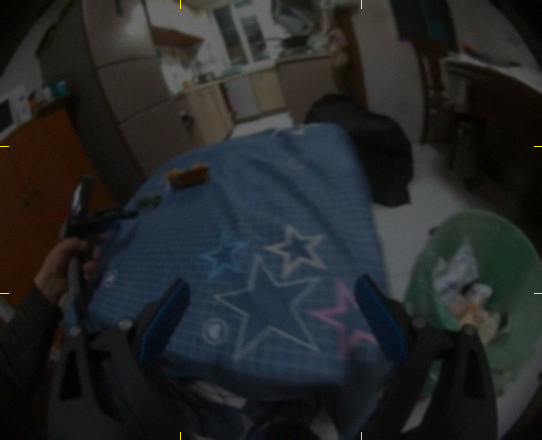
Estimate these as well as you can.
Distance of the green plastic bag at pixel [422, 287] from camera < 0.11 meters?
No.
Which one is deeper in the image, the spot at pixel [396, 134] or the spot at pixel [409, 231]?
The spot at pixel [396, 134].
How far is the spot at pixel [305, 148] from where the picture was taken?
0.400 meters.
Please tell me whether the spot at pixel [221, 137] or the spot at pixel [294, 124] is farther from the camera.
The spot at pixel [221, 137].
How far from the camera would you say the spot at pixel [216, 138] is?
2.072 meters.
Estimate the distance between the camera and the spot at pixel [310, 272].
0.203 meters.
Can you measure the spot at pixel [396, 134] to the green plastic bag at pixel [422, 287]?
1.193 meters.
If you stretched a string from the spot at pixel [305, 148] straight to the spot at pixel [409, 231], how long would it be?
0.714 meters.
